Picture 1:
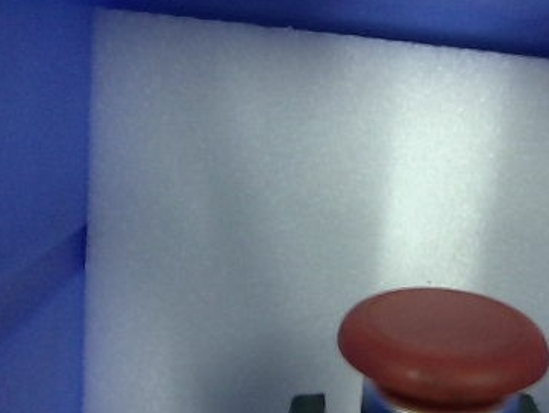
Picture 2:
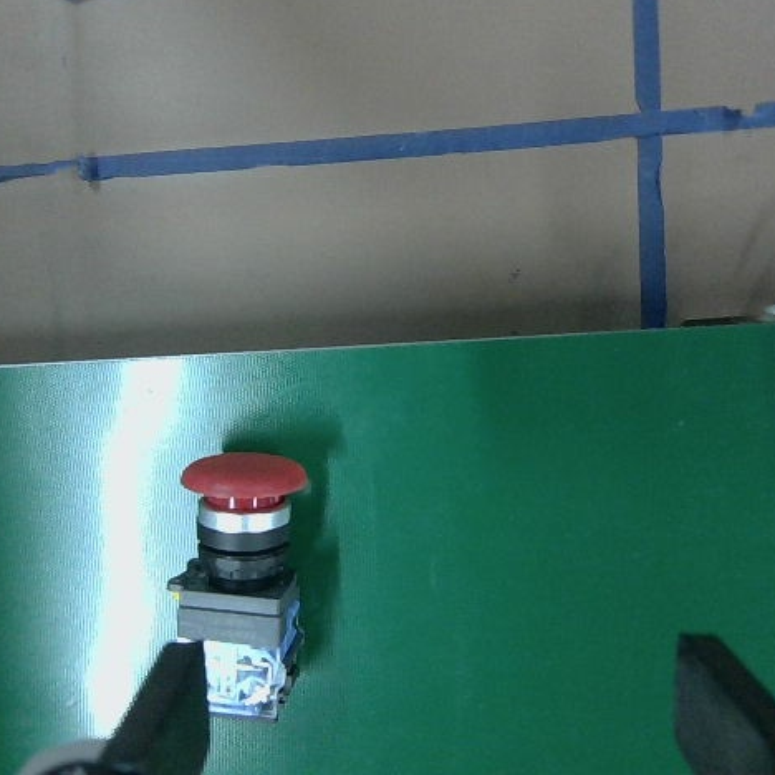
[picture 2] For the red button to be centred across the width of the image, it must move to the right.
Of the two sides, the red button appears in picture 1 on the right.
